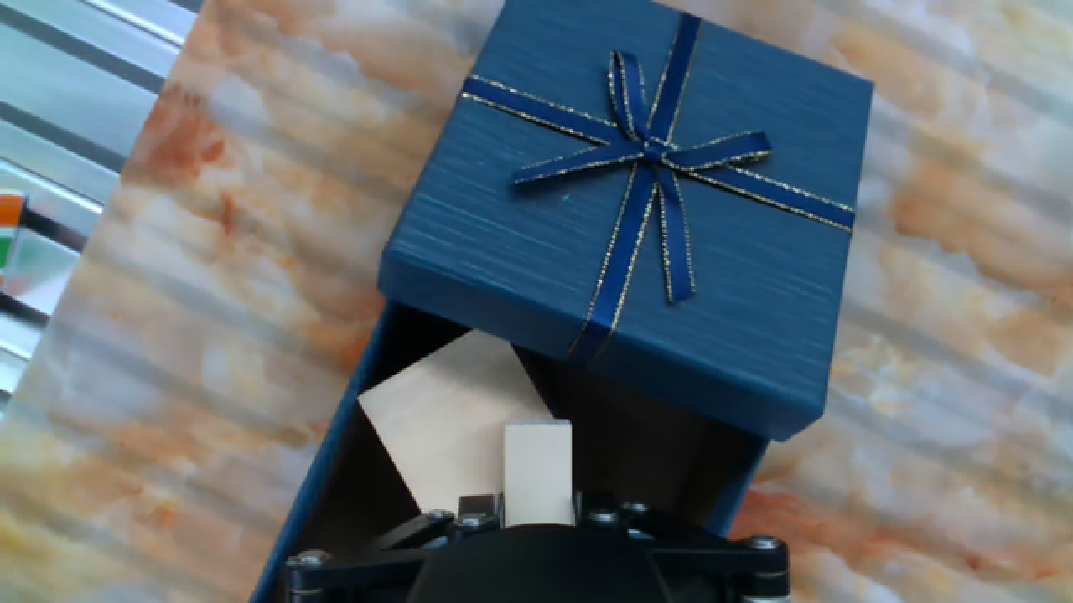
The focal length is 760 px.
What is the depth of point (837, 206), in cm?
27.8
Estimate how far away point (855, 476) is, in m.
0.344
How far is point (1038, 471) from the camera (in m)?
0.344
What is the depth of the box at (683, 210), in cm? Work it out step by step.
Physical size ≈ 14.8 cm
Edges: (448, 123), (844, 270)
Size in the image = sqrt((844 - 448)^2 + (270 - 123)^2) = 422 px
Distance from the camera = focal length * physical size / size in the image = 760 * 14.8 / 422 = 26.7 cm
